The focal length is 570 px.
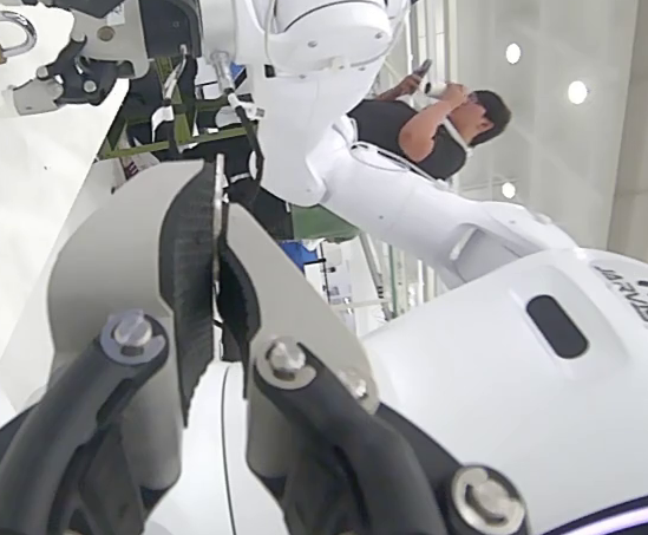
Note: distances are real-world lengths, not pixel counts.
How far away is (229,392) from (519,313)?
242 mm

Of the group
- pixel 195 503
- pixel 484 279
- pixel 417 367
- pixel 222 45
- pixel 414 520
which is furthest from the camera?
pixel 484 279

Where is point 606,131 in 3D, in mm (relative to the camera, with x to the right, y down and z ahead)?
(2208, -1073, 4716)

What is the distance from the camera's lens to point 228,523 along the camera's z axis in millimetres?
420

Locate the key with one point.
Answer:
(218,178)

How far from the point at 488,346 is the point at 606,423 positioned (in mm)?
96

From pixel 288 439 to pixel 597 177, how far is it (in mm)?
5413

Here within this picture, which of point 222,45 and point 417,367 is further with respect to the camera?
point 417,367

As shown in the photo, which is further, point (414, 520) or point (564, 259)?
point (564, 259)

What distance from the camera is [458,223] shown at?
2.080 feet

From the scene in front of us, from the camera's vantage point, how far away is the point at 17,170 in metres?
0.429

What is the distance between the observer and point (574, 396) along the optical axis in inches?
16.13

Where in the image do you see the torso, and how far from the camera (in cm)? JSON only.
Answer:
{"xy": [480, 409], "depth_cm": 43.1}

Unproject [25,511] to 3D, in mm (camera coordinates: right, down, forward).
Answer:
(-35, 29, 64)

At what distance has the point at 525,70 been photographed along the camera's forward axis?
17.644ft

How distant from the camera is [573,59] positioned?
483.6cm

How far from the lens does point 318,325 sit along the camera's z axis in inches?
3.97

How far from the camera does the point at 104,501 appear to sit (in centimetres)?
7.9

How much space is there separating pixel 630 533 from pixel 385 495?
15.08 inches
